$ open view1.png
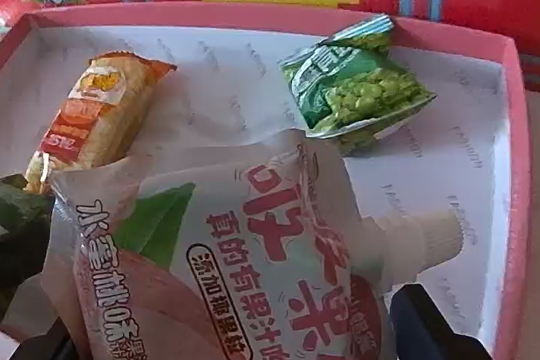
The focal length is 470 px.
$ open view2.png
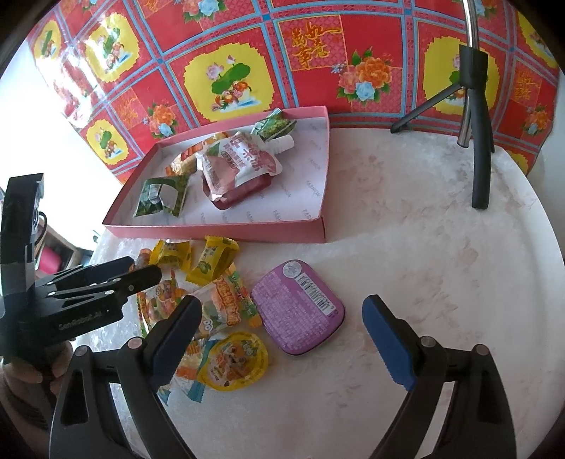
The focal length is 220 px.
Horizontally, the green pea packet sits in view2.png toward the left.
